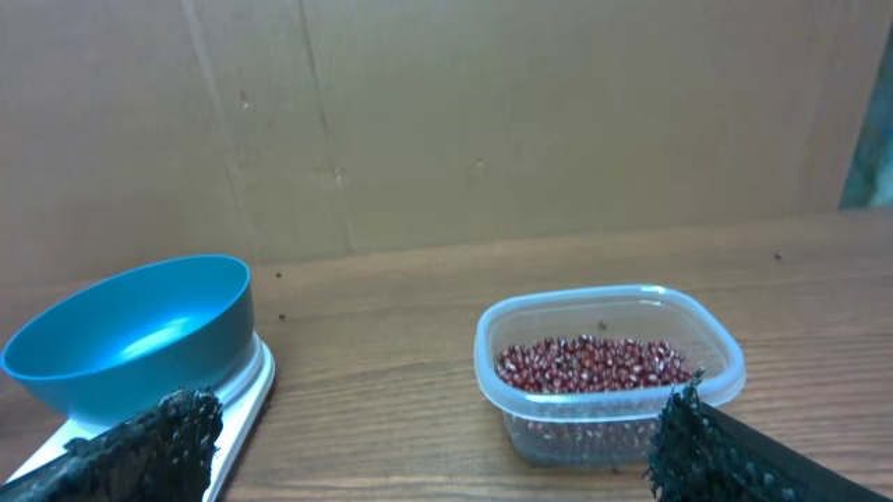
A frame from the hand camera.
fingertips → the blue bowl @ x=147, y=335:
0.417 metres
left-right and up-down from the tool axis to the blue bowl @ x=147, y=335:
0.272 metres left, 0.171 metres down
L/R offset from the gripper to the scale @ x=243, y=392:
0.161 metres left
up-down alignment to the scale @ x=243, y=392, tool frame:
0.183 metres down
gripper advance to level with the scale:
0.208 metres
